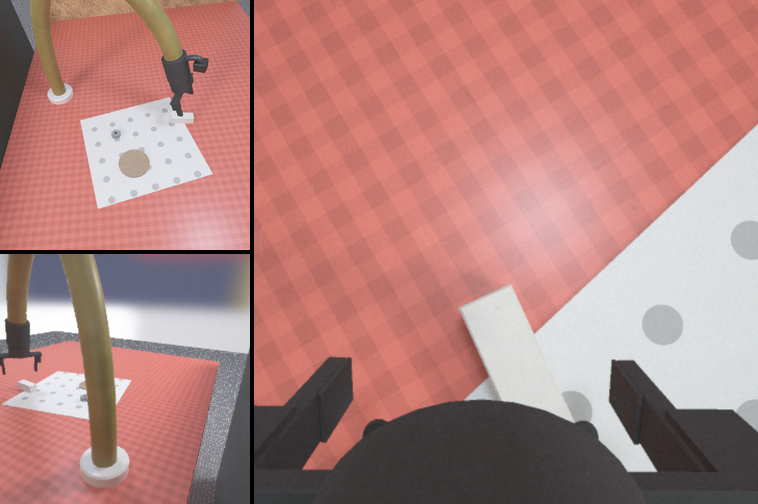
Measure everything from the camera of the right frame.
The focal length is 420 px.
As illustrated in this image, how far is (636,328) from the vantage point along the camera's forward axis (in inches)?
7.96

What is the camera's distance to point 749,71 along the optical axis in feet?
0.73

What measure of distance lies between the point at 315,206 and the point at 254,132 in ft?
0.17

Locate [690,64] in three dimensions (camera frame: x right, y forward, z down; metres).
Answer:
(0.094, 0.224, -0.095)

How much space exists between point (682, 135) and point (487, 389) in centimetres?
15.8

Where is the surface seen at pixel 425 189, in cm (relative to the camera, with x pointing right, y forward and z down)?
(-4.1, 21.4, -3.1)

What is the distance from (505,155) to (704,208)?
0.10 meters

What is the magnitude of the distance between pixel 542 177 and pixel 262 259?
0.15 meters

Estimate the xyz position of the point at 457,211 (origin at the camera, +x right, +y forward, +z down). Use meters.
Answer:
(-0.024, 0.212, -0.020)

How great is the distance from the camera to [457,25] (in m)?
0.23

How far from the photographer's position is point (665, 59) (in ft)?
0.74

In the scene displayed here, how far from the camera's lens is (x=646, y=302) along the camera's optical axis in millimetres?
204

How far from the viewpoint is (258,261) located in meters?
0.21

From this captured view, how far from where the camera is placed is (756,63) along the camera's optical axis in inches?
8.81

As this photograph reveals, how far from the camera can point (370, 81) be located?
0.730 feet

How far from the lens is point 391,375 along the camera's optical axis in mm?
200

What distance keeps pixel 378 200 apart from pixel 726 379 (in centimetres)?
18.8
